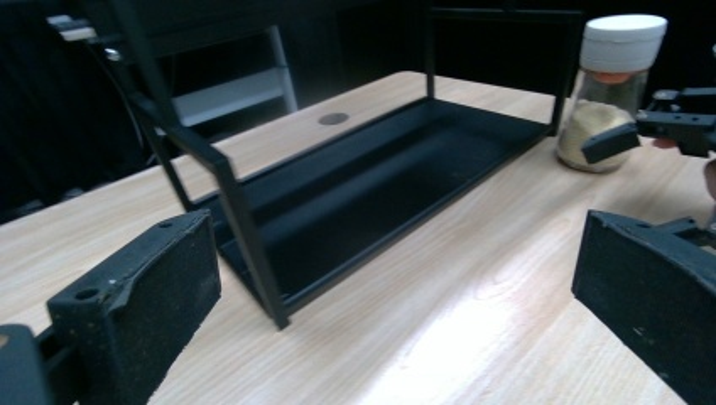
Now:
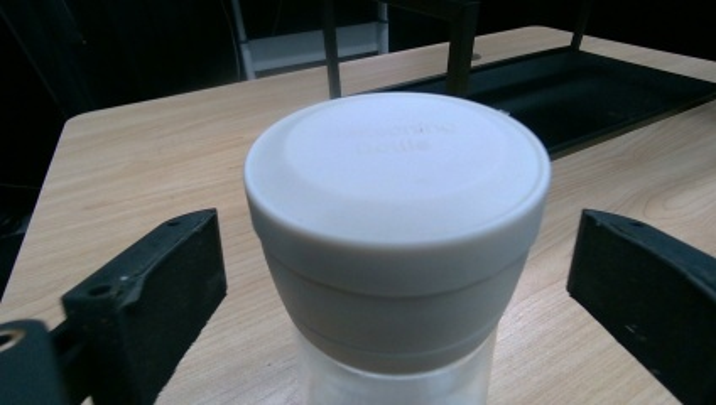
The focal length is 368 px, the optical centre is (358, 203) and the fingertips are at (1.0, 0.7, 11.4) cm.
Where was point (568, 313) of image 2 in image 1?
out of view
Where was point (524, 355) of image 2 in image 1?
out of view
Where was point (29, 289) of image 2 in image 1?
out of view
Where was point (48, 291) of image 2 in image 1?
out of view
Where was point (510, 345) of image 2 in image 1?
out of view
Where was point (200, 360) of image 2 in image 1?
out of view
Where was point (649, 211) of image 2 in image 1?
[480, 289]
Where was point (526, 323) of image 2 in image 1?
out of view
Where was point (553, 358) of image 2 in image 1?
out of view
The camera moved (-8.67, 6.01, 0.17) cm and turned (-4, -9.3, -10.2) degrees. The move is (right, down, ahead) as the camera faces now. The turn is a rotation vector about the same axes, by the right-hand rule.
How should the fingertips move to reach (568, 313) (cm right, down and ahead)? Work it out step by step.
In image 1: out of view, so can't triangulate
Depth ≈ 20.4 cm
Right of the camera ≈ 11.8 cm
Down from the camera ≈ 6.2 cm
Offset = (right, down, depth) − fingertips = (11.8, 6.2, 20.4) − (1.0, 0.7, 11.4) = (10.8, 5.5, 9.0) cm
Would closing now pinch that exact spot? no
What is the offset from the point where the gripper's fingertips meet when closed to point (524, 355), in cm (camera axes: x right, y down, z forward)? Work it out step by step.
In image 1: out of view, so can't triangulate
Depth ≈ 18.6 cm
Right of the camera ≈ 8.5 cm
Down from the camera ≈ 7.8 cm
Offset = (right, down, depth) − fingertips = (8.5, 7.8, 18.6) − (1.0, 0.7, 11.4) = (7.5, 7.1, 7.2) cm
Would closing now pinch that exact spot? no
